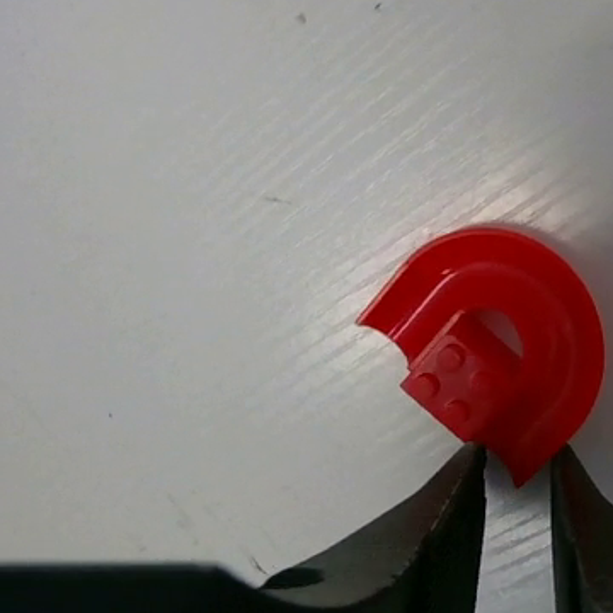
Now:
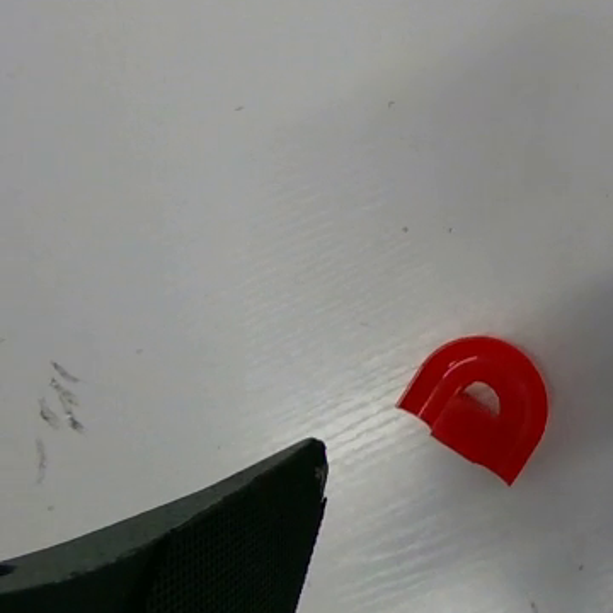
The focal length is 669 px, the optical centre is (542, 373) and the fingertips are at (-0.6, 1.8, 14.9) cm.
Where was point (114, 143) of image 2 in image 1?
out of view
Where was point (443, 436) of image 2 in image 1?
[423, 397]
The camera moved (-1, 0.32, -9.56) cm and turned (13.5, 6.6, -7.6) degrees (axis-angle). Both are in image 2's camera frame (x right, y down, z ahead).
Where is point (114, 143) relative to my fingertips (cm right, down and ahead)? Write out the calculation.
Match in image 1: out of view, so can't triangulate
Estimated depth ≈ 23.2 cm
Right of the camera ≈ -15.1 cm
Down from the camera ≈ -8.1 cm
Offset = (right, down, depth) - fingertips = (-15.1, -8.1, 23.2) - (-0.6, 1.8, 14.9) = (-14.5, -9.9, 8.3) cm
Between the fingers? no
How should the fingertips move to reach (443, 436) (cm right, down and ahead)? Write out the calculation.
Match in image 1: (423, 397)
Lens distortion: small
Without the rotation = (423, 397) rotated by (-13.5, -6.6, 7.6) degrees = (322, 539)
Disparity in x = 322 - 443 = -121 px
Pixels from centre = 322 - 542 = -220 px
Depth = (focal length * move right - pixels from centre * move ahead) / disparity = (669 * (-1) - (-220) * (-9.56)) / (-121) = (-669 - 2103.2) / (-121) = -2772.2 / (-121) = 22.9 cm
Right of the camera = (x - centre x) * depth / focal length = (443 - 542) * 22.9 / 669 = -3.4 cm
Down from the camera = (y - centre y) * depth / focal length = (436 - 373) * 22.9 / 669 = 2.2 cm
Offset = (right, down, depth) - fingertips = (-3.4, 2.2, 22.9) - (-0.6, 1.8, 14.9) = (-2.8, 0.4, 8.0) cm
Between the fingers? no
